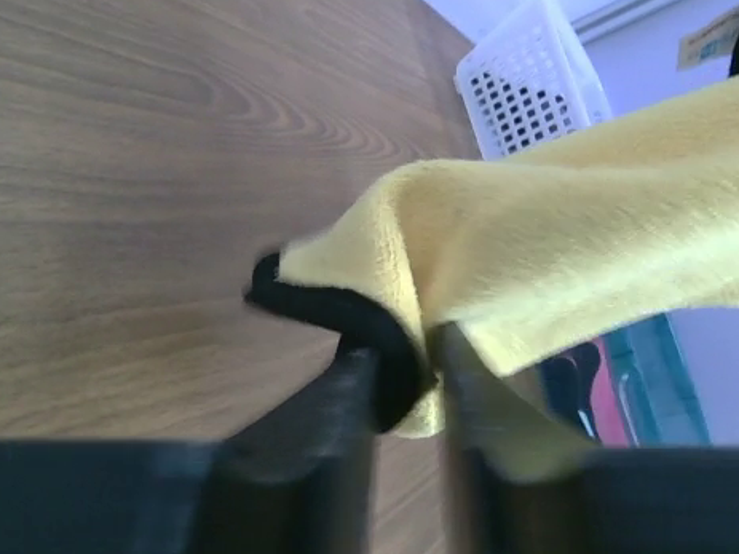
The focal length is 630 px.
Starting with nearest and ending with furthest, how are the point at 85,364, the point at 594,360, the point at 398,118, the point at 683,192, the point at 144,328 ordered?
the point at 683,192 → the point at 85,364 → the point at 144,328 → the point at 398,118 → the point at 594,360

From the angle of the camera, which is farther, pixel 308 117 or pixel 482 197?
pixel 308 117

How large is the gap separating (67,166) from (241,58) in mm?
126

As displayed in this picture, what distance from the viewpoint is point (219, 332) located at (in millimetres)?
232

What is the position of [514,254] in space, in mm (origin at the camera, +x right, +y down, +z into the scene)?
(31, -5, 130)

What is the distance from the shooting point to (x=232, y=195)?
10.28 inches

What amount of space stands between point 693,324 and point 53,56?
0.755 meters

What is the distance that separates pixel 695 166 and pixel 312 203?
20.7cm

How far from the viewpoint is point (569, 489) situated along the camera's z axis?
32 millimetres

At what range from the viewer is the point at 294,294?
5.54 inches

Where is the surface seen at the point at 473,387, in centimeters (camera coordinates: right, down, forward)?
(1.7, 1.7, 9.9)

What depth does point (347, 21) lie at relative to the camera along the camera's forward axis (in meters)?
0.416

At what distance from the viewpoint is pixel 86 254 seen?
195 millimetres

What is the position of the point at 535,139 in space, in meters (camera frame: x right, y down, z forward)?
(0.142, -0.118, 0.518)

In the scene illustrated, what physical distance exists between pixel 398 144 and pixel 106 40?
229 mm

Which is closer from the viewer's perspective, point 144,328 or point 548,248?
point 548,248

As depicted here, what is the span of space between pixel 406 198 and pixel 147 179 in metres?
0.120

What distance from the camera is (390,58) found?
461 millimetres

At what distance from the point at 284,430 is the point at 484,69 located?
0.525m

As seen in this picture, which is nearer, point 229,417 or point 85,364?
point 85,364

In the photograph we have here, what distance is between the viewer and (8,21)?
0.196 meters

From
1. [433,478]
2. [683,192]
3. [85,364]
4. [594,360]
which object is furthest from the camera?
[594,360]

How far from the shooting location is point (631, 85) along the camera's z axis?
77.8 cm
